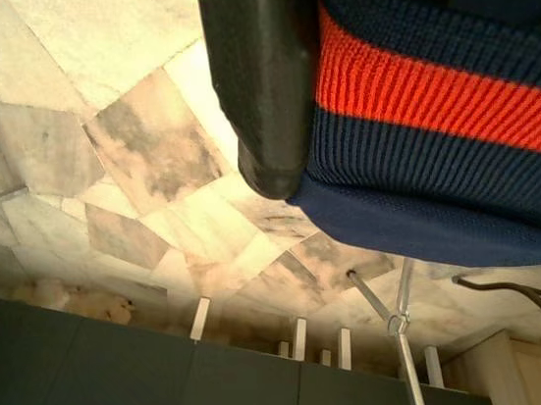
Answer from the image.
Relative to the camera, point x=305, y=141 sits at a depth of 0.08 meters.
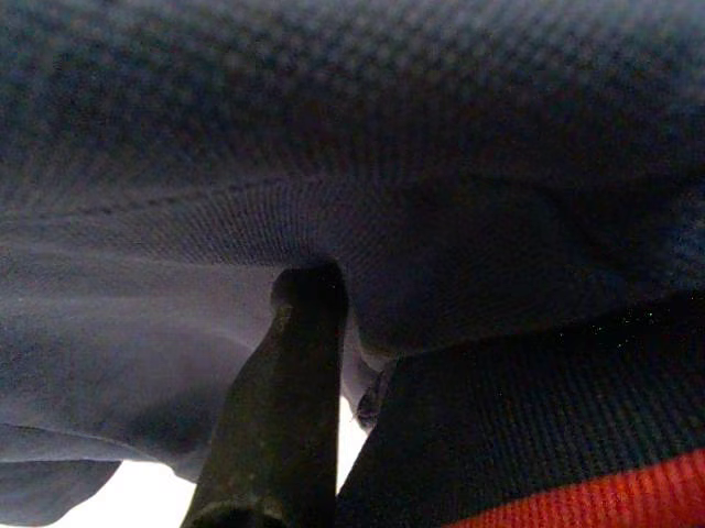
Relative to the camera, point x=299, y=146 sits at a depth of 0.06 meters.
